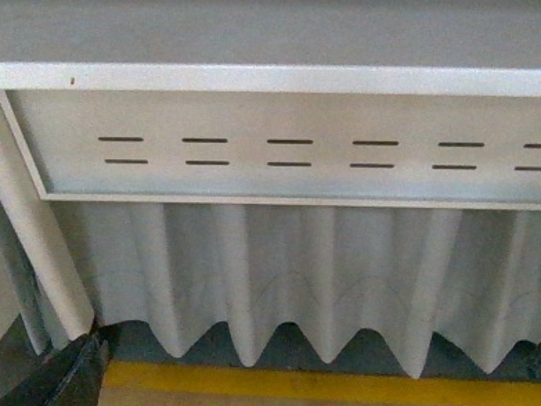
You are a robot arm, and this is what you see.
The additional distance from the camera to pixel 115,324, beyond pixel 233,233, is 0.15 metres.
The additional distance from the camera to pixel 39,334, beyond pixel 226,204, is 0.16 metres.
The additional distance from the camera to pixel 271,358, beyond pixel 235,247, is 0.11 metres.
